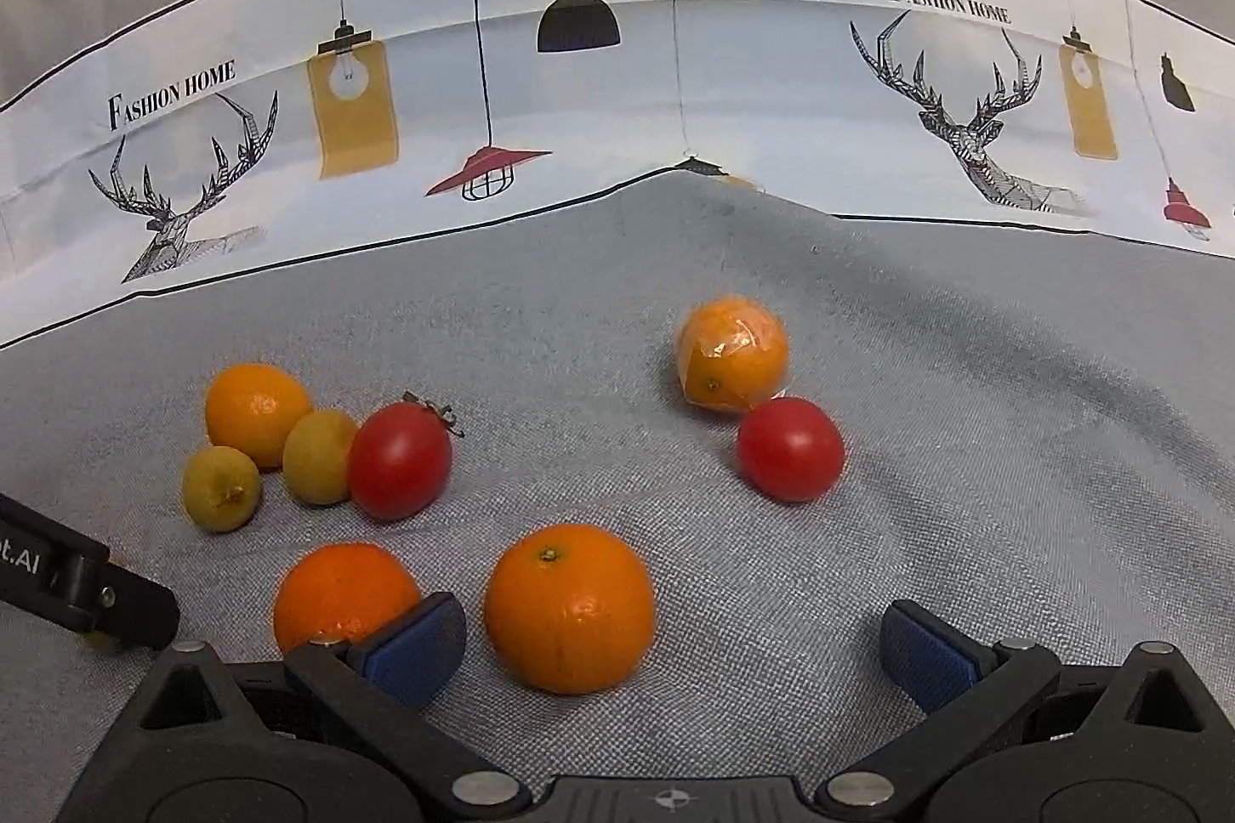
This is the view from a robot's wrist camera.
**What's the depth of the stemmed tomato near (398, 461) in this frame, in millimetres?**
Approximately 155 millimetres.

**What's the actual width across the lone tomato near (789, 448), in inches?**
Approximately 1.2 inches.

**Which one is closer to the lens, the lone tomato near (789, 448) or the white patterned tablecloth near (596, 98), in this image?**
The lone tomato.

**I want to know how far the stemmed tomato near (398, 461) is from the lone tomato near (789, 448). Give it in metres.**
Approximately 0.102 metres.

